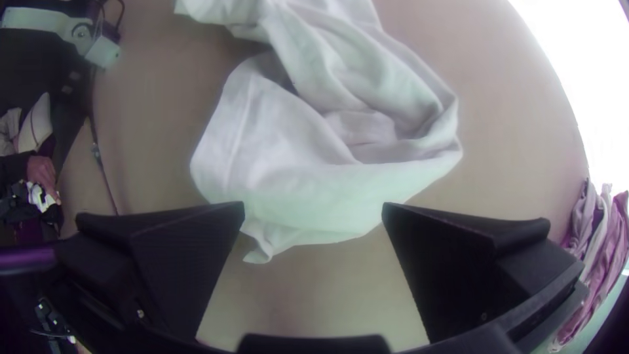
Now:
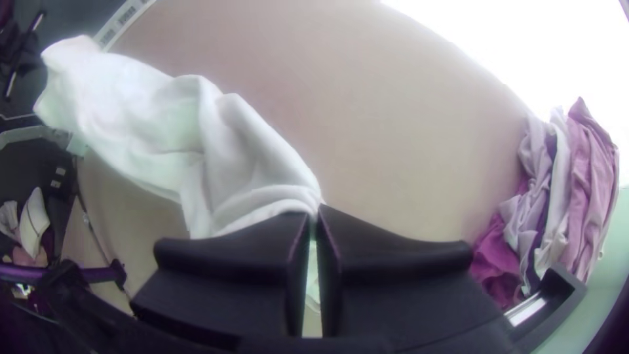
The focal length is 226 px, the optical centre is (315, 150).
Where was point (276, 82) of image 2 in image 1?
[423, 50]
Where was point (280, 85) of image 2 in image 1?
[427, 57]
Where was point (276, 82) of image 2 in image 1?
[423, 52]
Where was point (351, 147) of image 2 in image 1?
[484, 160]
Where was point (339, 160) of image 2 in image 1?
[472, 171]
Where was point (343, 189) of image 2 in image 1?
[467, 203]
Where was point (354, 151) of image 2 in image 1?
[485, 166]
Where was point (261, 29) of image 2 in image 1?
out of view
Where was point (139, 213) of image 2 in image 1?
[183, 166]
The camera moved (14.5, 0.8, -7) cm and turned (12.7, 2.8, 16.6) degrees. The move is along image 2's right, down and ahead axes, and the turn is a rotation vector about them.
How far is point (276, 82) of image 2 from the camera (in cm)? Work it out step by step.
Same point in image 1: (423, 52)
Lens distortion: too large to triangulate
Depth by eye: about 32.8 cm
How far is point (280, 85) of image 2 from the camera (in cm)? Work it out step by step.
Same point in image 1: (427, 57)
Lens distortion: too large to triangulate
Depth by eye: about 32.5 cm
